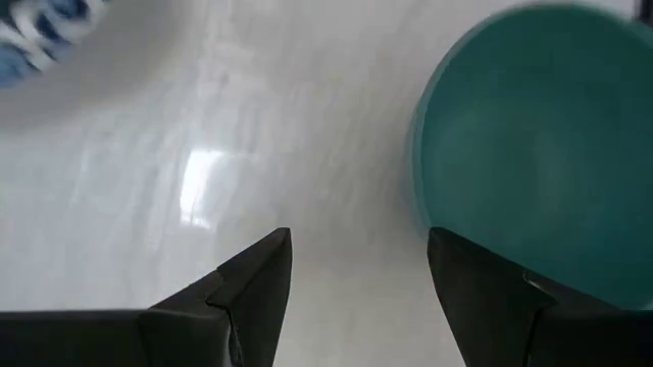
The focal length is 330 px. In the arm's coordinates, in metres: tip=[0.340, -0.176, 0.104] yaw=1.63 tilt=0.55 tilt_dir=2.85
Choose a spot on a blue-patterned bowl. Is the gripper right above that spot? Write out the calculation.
Blue-patterned bowl: pixel (46, 24)
Going straight down, the gripper lands at: (318, 242)
Error right in the image ~ -0.129 m
Error up in the image ~ 0.096 m
Image right, in the arm's axes = (cos(yaw), sin(yaw)) = (cos(1.63), sin(1.63)) = (-0.059, 0.998)
Image up, in the arm's axes = (-sin(yaw), cos(yaw)) = (-0.998, -0.059)
Move = error right * image right + error up * image up = -0.129 * (-0.059, 0.998) + 0.096 * (-0.998, -0.059) = (-0.088, -0.134) m
Target = tip + move = (0.340, -0.176) + (-0.088, -0.134) = (0.252, -0.310) m
Length of the move = sqrt((-0.088)**2 + (-0.134)**2) = 0.160 m
Lined up (within 0.02 m)? 0.160 >= 0.02, so no
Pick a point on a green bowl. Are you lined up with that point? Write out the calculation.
Green bowl: pixel (532, 147)
Going straight down, the gripper lands at: (318, 242)
Error right in the image ~ 0.129 m
Error up in the image ~ 0.056 m
Image right, in the arm's axes = (cos(yaw), sin(yaw)) = (cos(1.63), sin(1.63)) = (-0.059, 0.998)
Image up, in the arm's axes = (-sin(yaw), cos(yaw)) = (-0.998, -0.059)
Move = error right * image right + error up * image up = 0.129 * (-0.059, 0.998) + 0.056 * (-0.998, -0.059) = (-0.063, 0.125) m
Target = tip + move = (0.340, -0.176) + (-0.063, 0.125) = (0.277, -0.051) m
Length of the move = sqrt((-0.063)**2 + 0.125**2) = 0.140 m
Lined up (within 0.02 m)? 0.140 >= 0.02, so no
